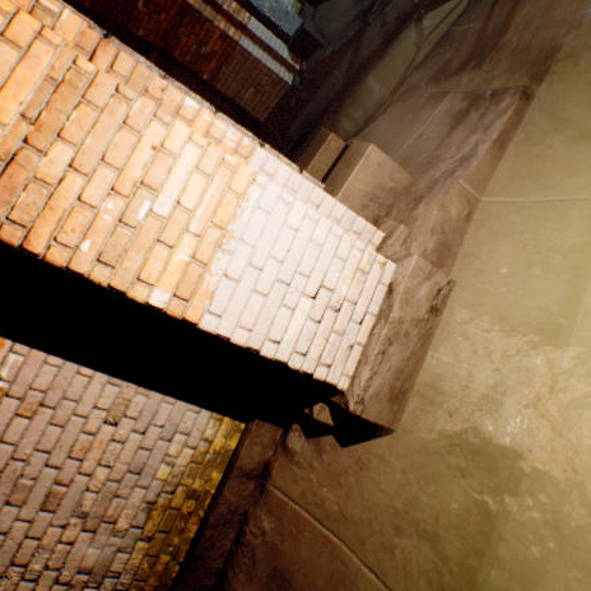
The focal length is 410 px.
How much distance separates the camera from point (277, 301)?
7.34 feet

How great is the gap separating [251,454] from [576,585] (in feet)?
6.08

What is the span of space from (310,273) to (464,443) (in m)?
1.23

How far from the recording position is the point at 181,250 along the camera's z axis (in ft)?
6.43

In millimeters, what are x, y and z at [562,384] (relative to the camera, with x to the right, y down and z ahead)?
(1348, 435, 2138)

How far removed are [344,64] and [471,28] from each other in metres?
2.99

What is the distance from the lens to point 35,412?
237 cm

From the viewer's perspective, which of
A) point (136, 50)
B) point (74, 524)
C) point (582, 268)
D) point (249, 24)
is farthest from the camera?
point (136, 50)

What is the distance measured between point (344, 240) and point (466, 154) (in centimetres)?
121

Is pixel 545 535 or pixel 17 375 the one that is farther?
pixel 17 375

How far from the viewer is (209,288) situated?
2046mm

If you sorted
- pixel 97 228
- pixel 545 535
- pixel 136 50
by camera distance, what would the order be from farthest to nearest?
pixel 136 50 > pixel 545 535 > pixel 97 228

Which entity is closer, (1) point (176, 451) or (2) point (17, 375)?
(2) point (17, 375)

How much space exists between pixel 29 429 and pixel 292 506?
167 centimetres

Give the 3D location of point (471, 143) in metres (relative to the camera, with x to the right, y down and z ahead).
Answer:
(1.26, -1.10, 2.85)

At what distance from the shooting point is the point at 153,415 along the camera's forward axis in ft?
8.86

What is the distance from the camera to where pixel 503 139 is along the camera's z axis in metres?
2.74

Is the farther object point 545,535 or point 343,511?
point 343,511

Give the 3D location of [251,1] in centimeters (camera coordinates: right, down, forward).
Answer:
(-75, -500, 646)

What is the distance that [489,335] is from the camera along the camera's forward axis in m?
2.40

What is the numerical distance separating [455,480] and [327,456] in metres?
0.84

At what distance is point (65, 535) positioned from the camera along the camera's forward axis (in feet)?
8.39

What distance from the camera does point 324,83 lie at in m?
6.66
